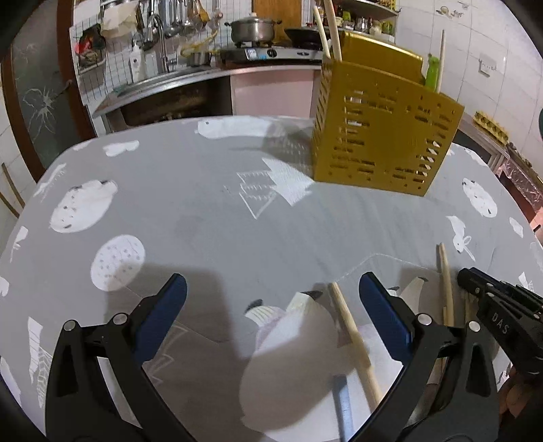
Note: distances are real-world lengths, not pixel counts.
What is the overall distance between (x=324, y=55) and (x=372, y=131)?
9.9 centimetres

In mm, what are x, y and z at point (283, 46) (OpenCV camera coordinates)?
(84, -1213, 1130)

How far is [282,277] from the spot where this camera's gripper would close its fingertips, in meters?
0.021

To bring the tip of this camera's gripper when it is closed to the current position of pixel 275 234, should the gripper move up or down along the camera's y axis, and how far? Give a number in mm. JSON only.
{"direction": "up", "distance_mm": 20}

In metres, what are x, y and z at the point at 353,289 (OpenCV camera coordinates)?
(0.061, 0.054, 0.140)

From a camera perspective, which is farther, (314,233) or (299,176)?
(299,176)

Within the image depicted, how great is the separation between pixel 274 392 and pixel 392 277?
12.3 cm

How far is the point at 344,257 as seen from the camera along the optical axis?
0.158 m

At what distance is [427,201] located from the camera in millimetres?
207

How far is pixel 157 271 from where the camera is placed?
0.143m

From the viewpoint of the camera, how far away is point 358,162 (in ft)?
0.654

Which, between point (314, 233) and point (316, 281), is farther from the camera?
point (314, 233)

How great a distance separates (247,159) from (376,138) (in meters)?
0.144

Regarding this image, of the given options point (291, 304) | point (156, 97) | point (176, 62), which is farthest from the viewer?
point (176, 62)

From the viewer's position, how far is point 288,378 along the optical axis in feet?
0.326

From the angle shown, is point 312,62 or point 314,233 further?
point 312,62

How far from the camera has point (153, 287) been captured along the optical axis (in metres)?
0.134

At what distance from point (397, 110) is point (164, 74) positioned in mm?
1228

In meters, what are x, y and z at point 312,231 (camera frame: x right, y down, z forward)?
(0.034, 0.012, 0.175)

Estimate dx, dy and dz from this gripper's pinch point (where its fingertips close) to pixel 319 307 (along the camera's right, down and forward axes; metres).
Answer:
(0.033, 0.027, 0.001)

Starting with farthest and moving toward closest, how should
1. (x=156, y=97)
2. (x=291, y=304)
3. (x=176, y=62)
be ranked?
1. (x=176, y=62)
2. (x=156, y=97)
3. (x=291, y=304)

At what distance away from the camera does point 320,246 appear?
16.5 centimetres

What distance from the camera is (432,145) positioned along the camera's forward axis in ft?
0.543

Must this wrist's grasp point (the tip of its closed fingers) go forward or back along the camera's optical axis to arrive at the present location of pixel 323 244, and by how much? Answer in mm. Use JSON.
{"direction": "forward", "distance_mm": 36}

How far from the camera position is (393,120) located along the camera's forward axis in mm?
157

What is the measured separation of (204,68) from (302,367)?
46.43 inches

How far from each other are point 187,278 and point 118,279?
64 mm
